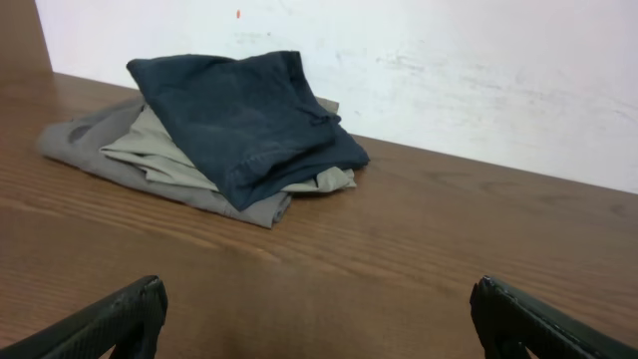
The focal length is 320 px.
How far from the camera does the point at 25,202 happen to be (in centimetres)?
32.1

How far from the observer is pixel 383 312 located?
29.0 centimetres

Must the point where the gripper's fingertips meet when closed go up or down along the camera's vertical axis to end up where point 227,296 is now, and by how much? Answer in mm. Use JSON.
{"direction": "down", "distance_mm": 65}

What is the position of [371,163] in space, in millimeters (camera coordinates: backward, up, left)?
(-530, 29, -81)

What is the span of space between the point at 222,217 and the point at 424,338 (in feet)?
0.759

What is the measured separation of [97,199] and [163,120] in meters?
0.116

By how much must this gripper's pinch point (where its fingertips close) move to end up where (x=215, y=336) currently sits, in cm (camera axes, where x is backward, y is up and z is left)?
(-14.9, -8.5, 7.9)

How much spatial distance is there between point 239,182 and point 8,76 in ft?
1.793

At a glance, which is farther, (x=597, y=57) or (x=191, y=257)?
(x=597, y=57)

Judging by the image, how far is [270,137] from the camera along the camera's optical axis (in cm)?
39.3

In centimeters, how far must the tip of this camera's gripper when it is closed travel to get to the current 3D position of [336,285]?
22.1

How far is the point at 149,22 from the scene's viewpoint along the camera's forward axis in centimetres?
53.1

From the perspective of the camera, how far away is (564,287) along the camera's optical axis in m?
0.362

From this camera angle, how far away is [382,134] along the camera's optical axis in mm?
597

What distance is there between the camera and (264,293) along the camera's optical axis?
28.4cm

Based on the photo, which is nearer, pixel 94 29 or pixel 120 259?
pixel 120 259

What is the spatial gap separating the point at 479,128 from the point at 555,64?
14.3 cm

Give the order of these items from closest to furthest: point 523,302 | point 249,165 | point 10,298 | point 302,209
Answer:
point 523,302, point 10,298, point 249,165, point 302,209

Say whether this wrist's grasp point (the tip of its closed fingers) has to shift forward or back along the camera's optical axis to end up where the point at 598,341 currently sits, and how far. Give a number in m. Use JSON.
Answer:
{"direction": "back", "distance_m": 0.037}

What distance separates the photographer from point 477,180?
54.6 cm

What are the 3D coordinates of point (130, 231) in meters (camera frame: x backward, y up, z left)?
(-0.314, -0.050, 0.187)

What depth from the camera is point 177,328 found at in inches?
9.58

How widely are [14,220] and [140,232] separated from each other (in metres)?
0.111

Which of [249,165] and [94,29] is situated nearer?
[249,165]

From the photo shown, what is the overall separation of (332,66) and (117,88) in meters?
0.402

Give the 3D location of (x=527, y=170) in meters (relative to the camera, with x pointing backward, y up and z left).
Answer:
(-0.603, 0.020, -0.387)

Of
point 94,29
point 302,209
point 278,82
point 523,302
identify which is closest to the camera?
point 523,302
